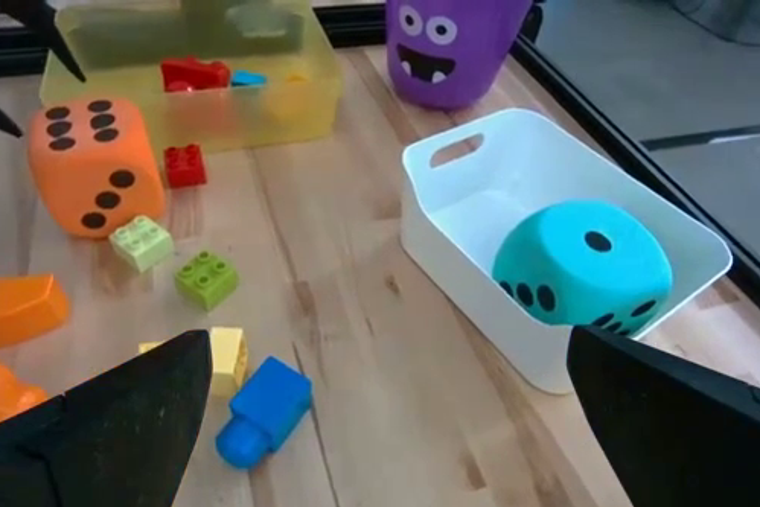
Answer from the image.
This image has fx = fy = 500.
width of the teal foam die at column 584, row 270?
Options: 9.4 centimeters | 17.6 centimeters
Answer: 9.4 centimeters
